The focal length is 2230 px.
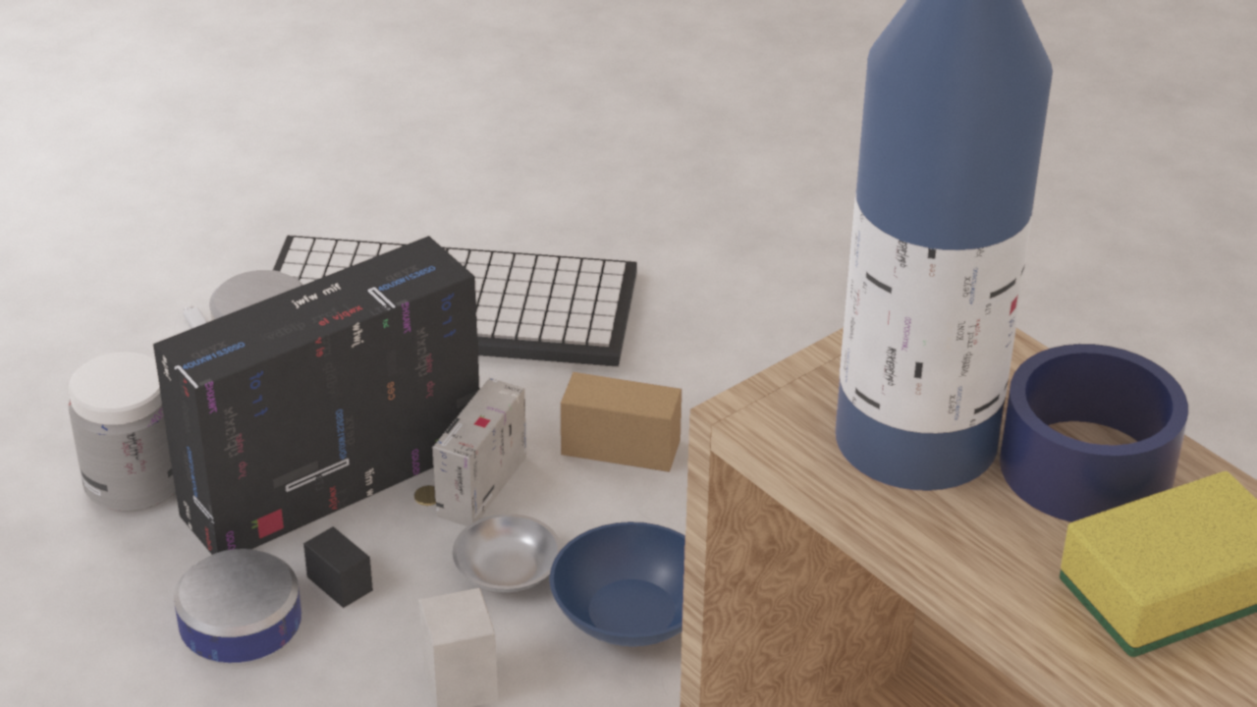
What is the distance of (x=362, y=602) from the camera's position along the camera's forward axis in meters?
1.572

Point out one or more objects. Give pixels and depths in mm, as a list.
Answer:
- can [238,606]: 1518 mm
- block [338,567]: 1550 mm

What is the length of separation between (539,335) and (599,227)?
0.179m

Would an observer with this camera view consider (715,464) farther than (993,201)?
Yes

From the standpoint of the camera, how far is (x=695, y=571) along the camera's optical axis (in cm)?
128.9

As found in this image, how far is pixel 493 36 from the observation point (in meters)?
2.192

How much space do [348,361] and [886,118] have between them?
621 millimetres

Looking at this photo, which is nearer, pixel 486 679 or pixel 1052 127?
pixel 486 679

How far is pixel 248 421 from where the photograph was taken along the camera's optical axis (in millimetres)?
1546

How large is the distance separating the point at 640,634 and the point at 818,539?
0.203 metres

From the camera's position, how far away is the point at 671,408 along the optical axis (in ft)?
5.449

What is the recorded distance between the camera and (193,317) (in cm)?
181.7

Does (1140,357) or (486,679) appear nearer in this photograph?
(1140,357)

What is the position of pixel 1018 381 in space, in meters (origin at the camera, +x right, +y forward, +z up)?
(0.205, 1.170, -0.015)

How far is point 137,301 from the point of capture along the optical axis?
1.846 m

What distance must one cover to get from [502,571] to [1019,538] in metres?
0.536

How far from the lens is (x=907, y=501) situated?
1.167m

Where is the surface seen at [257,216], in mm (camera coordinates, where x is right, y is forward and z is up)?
(-323, 1945, 119)
